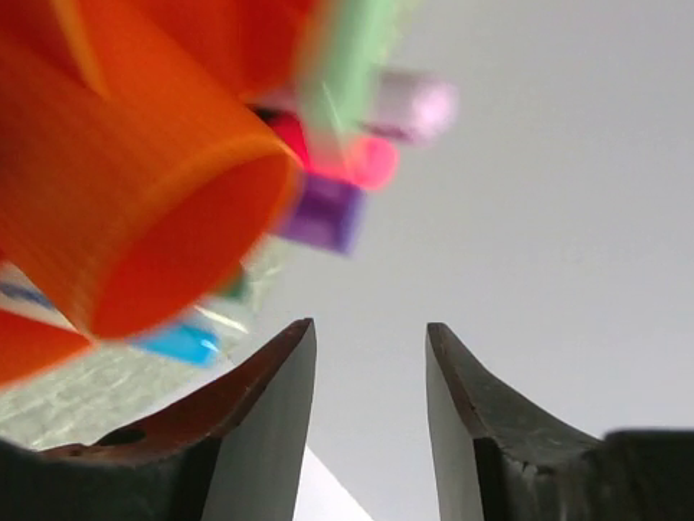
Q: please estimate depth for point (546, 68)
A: about 13.5 inches
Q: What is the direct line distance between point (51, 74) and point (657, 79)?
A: about 12.3 inches
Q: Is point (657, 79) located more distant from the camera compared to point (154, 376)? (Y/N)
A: N
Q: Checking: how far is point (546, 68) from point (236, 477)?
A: about 13.2 inches
